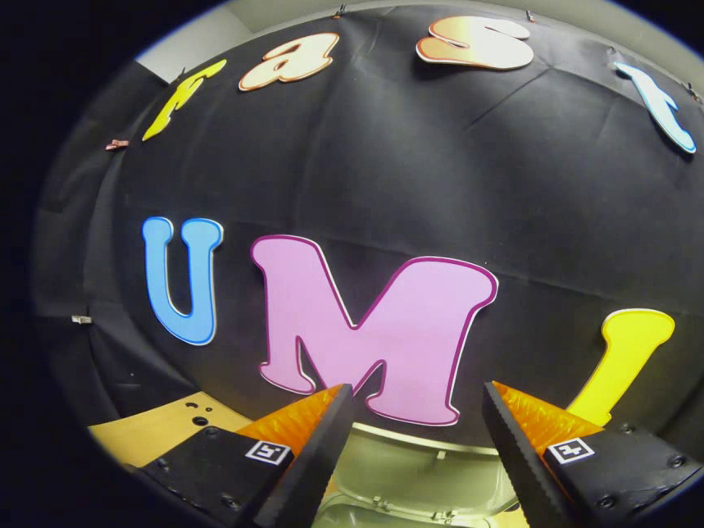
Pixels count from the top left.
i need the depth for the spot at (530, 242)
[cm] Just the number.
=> 24.6
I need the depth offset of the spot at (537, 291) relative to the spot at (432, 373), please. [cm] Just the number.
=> -5.7
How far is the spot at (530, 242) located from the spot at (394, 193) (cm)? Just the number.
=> 17.5
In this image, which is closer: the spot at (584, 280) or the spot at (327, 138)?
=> spot at (584, 280)
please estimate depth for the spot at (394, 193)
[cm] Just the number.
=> 30.4
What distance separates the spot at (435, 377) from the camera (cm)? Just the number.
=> 30.3
